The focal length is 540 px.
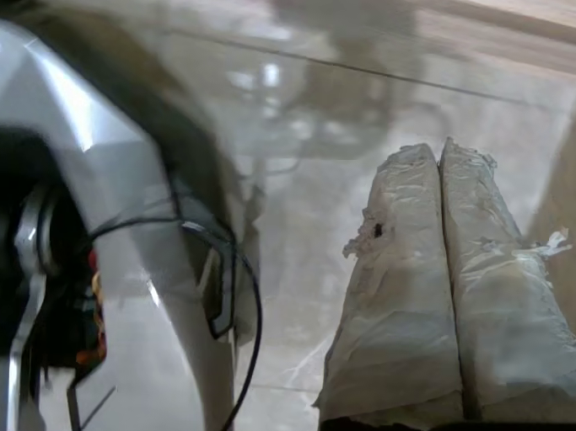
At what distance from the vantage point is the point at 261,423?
3.359 ft

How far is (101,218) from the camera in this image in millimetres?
567

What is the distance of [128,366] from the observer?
26.62 inches

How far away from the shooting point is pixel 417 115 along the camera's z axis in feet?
2.427

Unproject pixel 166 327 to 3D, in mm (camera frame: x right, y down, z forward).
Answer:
(-130, 123, 639)

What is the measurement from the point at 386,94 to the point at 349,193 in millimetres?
156

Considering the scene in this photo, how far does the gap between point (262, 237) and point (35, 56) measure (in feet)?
1.412

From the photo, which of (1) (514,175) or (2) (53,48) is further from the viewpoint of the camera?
(1) (514,175)

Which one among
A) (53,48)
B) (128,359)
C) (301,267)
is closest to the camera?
(53,48)

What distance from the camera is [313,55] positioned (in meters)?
0.708

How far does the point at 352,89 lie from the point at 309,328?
41.6 cm

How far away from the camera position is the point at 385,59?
0.702 m

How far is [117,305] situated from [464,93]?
50.6 centimetres

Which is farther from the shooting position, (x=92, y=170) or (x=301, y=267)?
(x=301, y=267)

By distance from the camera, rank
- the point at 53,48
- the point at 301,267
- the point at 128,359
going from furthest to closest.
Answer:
the point at 301,267 → the point at 128,359 → the point at 53,48

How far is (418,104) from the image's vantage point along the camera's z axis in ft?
2.406

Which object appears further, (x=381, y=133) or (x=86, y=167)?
(x=381, y=133)

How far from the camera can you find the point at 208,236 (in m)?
0.657

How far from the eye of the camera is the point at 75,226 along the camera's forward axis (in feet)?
2.047

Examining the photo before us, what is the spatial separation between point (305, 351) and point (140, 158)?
51.3 centimetres

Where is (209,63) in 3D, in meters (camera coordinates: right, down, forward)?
(-0.098, -0.198, 0.728)

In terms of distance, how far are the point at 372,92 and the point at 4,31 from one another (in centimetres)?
40.5

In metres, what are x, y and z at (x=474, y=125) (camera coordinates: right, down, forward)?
(0.263, -0.128, 0.736)
